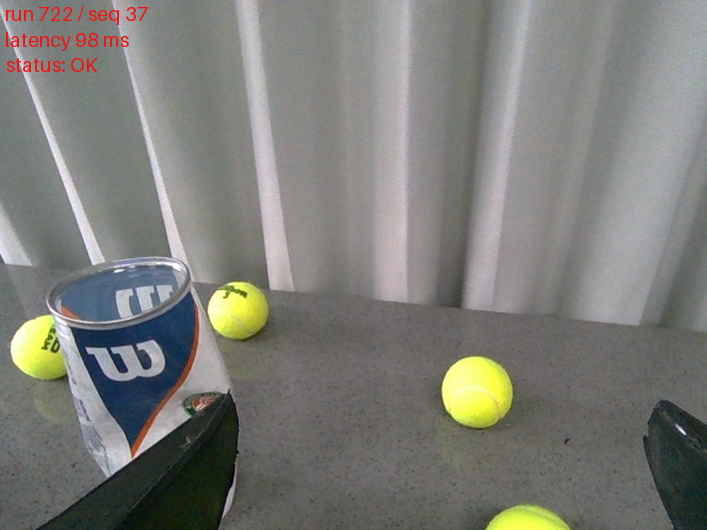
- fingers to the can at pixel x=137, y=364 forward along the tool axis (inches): 5.6
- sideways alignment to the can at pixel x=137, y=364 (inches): left by 6.0
